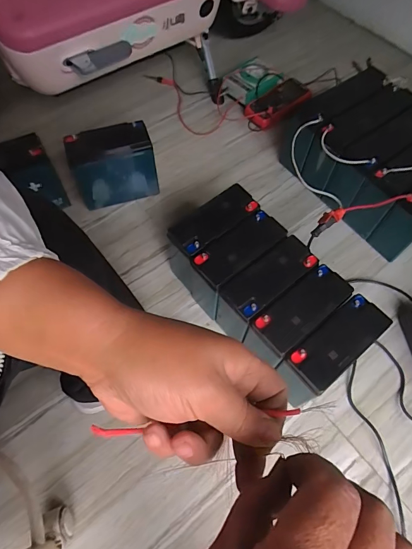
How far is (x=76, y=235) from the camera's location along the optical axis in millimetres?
379

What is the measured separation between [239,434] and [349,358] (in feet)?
1.32

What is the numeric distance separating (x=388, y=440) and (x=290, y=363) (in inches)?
11.10

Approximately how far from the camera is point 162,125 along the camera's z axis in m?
1.02

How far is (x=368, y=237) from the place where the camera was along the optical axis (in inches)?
32.87

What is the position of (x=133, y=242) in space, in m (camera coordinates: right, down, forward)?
(-0.173, -0.076, 0.850)

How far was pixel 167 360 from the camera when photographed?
0.19m

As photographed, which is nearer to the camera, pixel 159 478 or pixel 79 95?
pixel 159 478

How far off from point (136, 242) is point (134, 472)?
48.3 cm

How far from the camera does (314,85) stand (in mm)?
1151

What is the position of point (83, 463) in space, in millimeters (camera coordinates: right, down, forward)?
(-216, 335, 630)

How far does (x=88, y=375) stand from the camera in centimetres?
20.7

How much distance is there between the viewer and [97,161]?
0.75 metres

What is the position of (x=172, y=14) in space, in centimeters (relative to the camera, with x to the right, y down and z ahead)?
(-8.2, -63.2, 86.6)

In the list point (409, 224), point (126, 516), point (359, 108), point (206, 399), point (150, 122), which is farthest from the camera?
point (150, 122)

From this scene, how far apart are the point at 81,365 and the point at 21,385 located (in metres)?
0.58

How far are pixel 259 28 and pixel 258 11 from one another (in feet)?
0.51

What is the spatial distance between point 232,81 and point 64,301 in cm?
104.7

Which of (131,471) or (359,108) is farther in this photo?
(359,108)

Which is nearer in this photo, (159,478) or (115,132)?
(159,478)

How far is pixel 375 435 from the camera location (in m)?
0.66

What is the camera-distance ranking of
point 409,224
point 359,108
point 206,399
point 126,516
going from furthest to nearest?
point 359,108 → point 409,224 → point 126,516 → point 206,399

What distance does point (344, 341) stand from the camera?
1.837ft
